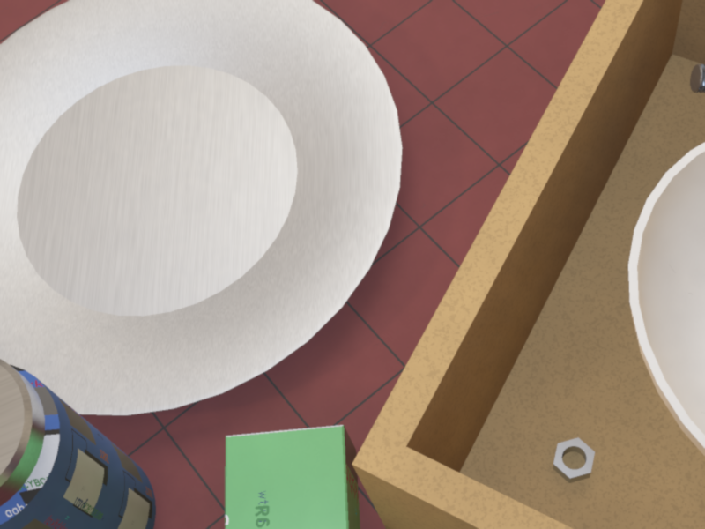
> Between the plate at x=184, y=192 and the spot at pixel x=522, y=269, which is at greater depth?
Comparing the spot at pixel x=522, y=269 and the plate at x=184, y=192, the more distant object is the plate at x=184, y=192.
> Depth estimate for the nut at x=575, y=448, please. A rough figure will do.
The nut at x=575, y=448 is at a depth of 0.46 m.
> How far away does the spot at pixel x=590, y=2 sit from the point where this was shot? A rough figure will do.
The camera sees the spot at pixel x=590, y=2 at a depth of 0.58 m.
